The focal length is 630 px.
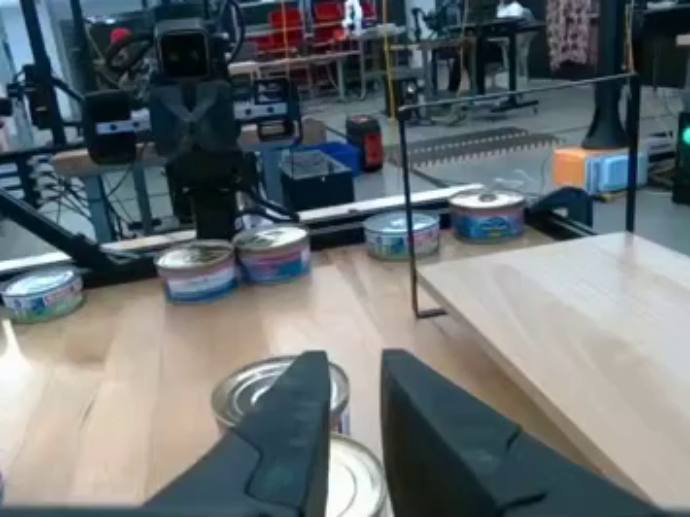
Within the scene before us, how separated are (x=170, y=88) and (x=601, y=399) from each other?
41.8 centimetres

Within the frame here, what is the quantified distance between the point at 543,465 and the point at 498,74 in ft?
12.97

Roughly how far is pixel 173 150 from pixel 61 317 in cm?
23.6

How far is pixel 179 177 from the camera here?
693 mm

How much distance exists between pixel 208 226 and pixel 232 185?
0.05 meters

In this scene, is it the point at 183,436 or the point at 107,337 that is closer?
the point at 183,436

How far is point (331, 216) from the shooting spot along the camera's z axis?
81.2cm

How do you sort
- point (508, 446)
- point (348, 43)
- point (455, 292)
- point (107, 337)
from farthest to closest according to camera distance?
point (348, 43) > point (107, 337) > point (455, 292) > point (508, 446)

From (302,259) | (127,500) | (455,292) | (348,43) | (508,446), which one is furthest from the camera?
(348,43)

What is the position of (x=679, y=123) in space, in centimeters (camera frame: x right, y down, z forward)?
(166.9, -67.5, 335.4)

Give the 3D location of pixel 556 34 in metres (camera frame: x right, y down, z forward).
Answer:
(1.132, -1.208, 3.565)

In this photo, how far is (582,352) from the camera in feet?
1.26

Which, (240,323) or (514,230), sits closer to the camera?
(240,323)

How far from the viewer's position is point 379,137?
127.57 inches

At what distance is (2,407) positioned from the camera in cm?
46.4

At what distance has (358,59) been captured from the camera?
12.745 ft

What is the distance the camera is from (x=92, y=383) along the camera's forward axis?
1.597 ft

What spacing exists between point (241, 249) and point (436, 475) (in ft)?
1.99

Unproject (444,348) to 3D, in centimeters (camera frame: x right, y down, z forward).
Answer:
(7.5, 7.0, 49.5)

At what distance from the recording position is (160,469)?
1.224ft

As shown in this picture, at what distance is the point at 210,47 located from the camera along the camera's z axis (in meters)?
0.57

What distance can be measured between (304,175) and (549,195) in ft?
3.37

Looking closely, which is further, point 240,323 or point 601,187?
point 601,187
